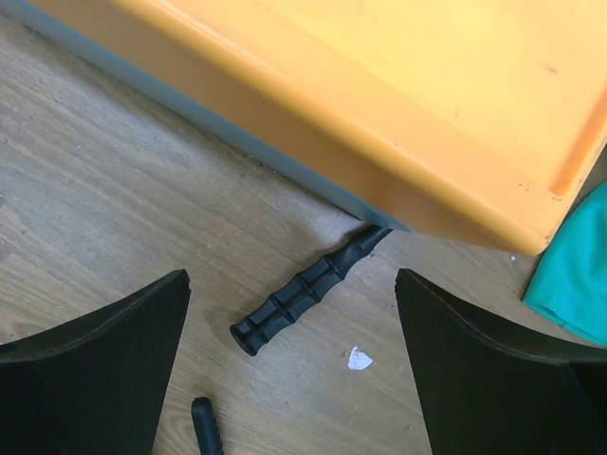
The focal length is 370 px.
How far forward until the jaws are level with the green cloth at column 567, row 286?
Roughly 4.9 cm

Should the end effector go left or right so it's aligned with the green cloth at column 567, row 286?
Right

